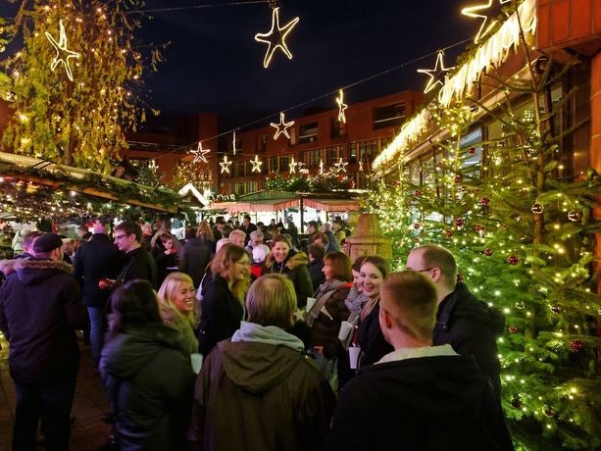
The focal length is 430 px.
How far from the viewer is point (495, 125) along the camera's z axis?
7.30 m

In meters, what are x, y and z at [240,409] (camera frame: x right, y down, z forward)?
(-0.30, 0.92, 2.18)

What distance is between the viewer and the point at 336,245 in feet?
32.9

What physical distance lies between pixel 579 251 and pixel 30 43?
50.2 feet

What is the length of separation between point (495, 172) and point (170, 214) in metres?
6.71

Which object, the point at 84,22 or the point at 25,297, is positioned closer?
the point at 25,297

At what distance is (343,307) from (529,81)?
3.06 m

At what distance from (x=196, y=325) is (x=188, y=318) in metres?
1.06

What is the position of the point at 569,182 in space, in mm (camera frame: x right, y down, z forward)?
(2438, -387, 3935)

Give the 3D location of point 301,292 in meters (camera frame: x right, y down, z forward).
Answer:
(0.01, 0.82, 5.32)

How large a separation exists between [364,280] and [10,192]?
6.51m

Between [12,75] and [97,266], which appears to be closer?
[97,266]

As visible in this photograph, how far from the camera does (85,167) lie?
15307 mm

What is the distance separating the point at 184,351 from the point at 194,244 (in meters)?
4.82

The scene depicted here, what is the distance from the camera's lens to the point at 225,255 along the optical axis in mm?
3914

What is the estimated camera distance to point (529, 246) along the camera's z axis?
11.6 ft

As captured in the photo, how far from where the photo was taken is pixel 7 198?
28.9 ft

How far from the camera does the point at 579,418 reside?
3.07 meters

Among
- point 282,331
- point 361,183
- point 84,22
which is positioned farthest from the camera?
point 361,183

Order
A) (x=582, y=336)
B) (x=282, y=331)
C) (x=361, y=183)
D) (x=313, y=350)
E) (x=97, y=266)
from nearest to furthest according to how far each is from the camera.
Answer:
(x=282, y=331) < (x=582, y=336) < (x=313, y=350) < (x=97, y=266) < (x=361, y=183)

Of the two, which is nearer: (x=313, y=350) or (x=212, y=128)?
(x=313, y=350)

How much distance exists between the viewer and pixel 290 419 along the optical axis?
7.12ft

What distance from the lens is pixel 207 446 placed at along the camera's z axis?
2259 millimetres
